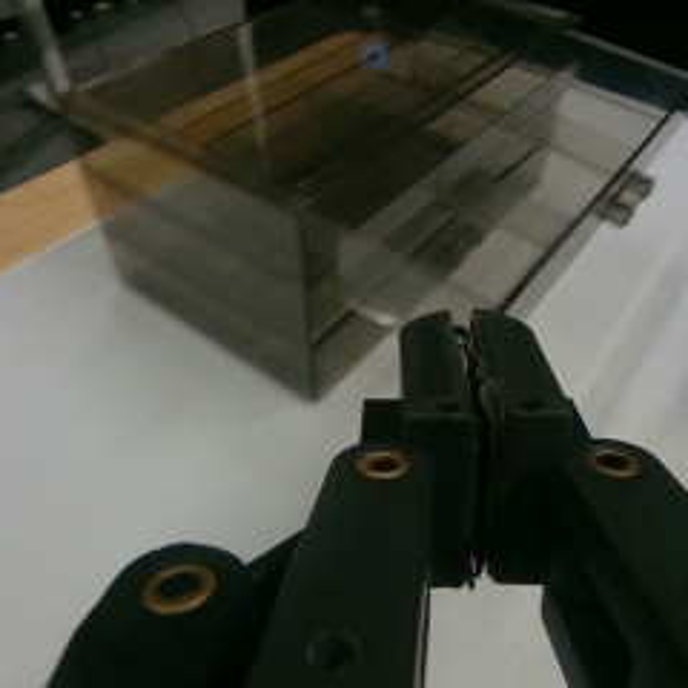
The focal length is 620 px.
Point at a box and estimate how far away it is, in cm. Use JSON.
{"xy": [268, 216], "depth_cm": 21.8}
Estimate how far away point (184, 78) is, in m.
0.293
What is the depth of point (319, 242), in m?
0.219
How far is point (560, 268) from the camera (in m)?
0.238
